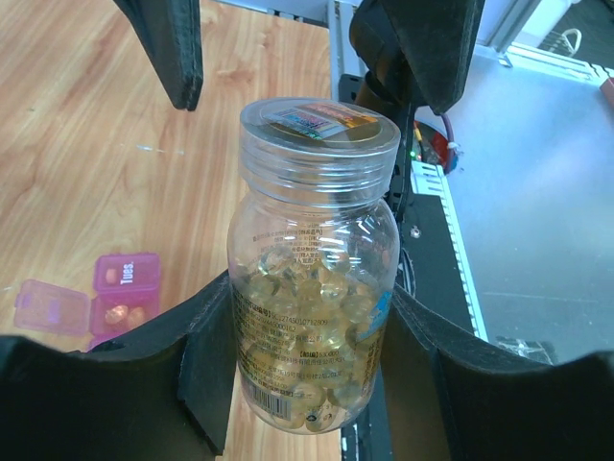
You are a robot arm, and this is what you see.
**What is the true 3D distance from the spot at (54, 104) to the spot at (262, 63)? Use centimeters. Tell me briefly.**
I get 22.6 cm.

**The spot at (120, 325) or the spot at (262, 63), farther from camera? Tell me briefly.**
The spot at (262, 63), by depth.

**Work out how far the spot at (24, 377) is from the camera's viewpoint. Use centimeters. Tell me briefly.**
The spot at (24, 377) sits about 3.9 cm away.

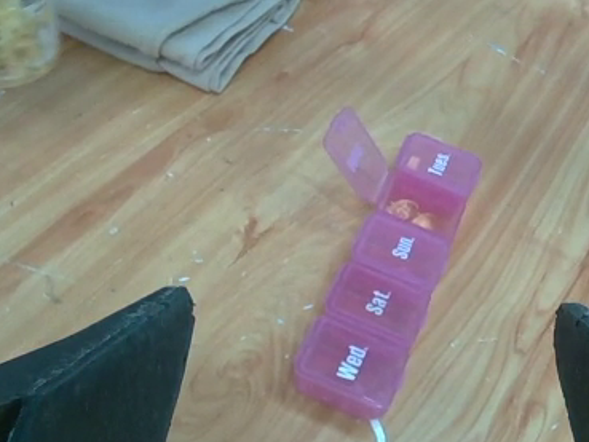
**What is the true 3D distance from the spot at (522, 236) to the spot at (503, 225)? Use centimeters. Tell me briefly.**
I get 1.1 cm.

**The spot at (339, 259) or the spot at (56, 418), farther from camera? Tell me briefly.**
The spot at (339, 259), by depth.

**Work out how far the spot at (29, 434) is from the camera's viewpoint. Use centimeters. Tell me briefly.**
The spot at (29, 434) sits about 8.6 cm away.

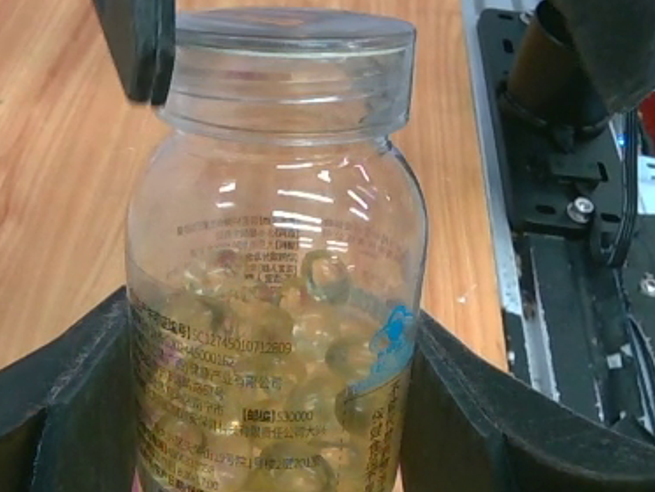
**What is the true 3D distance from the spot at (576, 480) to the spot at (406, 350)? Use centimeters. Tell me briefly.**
I get 5.2 cm.

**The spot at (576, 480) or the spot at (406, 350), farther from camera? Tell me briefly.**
The spot at (406, 350), by depth.

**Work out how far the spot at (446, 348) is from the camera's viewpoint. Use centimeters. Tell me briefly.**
The spot at (446, 348) sits about 11.3 cm away.

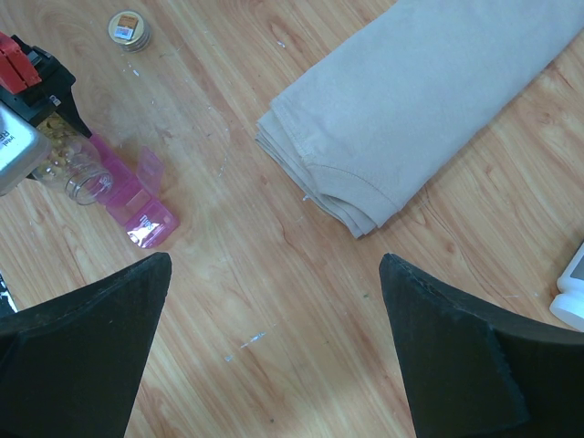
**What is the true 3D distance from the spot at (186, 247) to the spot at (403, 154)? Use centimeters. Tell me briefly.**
I get 21.4 cm.

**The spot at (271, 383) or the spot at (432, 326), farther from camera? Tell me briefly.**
The spot at (271, 383), by depth.

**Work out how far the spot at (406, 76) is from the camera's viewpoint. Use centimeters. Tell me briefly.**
The spot at (406, 76) sits about 32.3 cm away.

